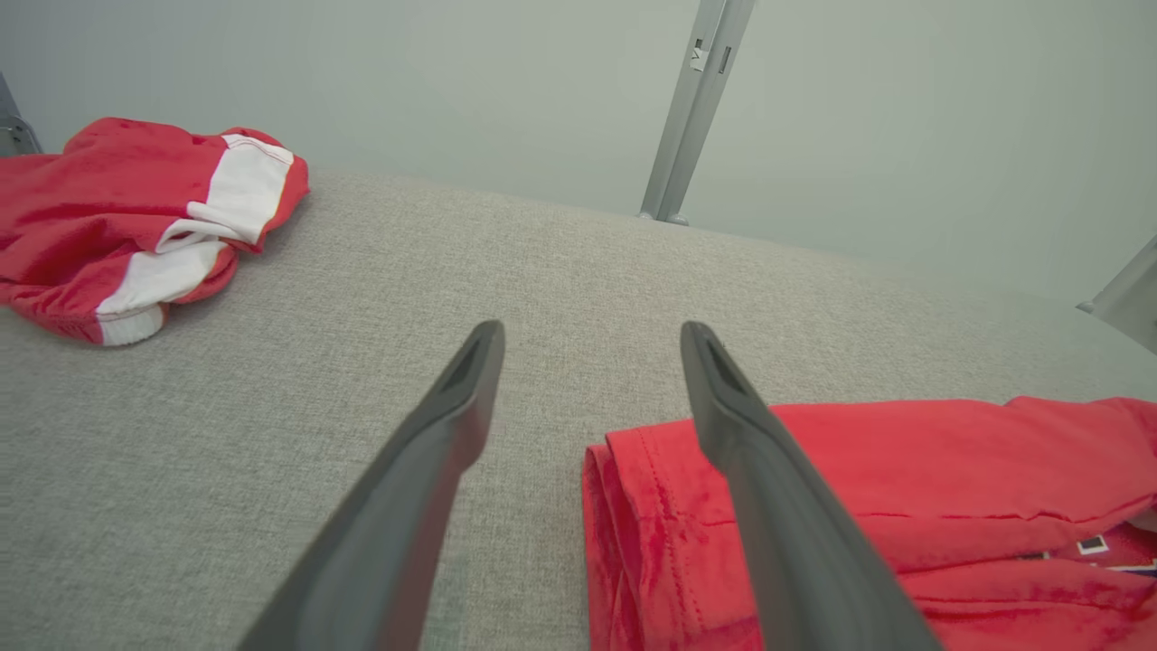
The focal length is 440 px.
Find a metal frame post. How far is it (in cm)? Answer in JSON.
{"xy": [691, 108], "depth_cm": 65.5}
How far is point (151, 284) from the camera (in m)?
0.194
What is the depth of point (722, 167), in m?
0.713
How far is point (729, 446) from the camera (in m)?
0.078
